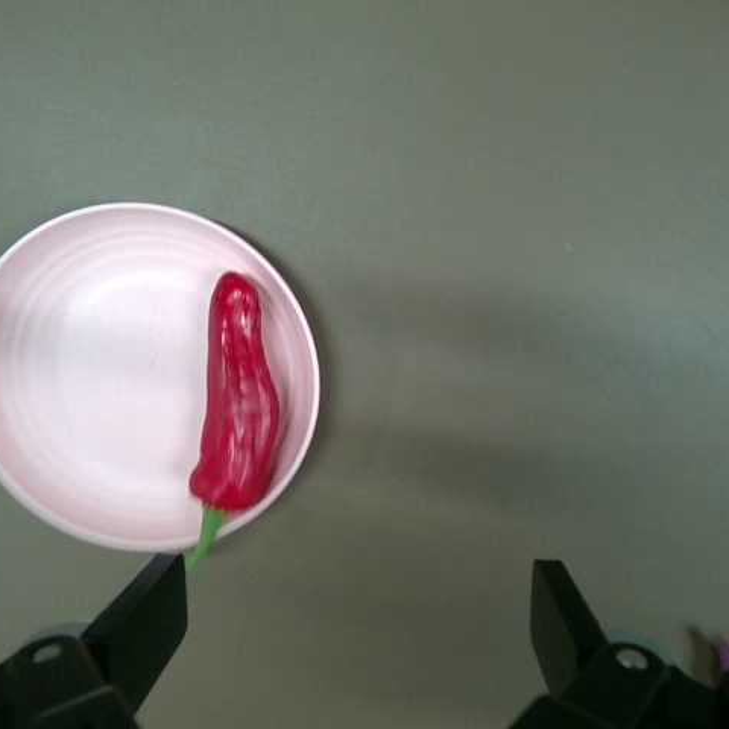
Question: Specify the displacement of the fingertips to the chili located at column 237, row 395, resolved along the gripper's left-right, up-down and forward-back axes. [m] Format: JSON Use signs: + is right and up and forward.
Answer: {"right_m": -0.077, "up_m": 0.035, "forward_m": 0.160}

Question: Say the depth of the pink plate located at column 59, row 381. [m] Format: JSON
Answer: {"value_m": 0.348}

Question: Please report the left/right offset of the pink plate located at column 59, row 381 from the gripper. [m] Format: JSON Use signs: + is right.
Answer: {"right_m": -0.191}

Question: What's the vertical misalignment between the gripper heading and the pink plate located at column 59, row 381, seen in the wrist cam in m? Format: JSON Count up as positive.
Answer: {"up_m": 0.039}

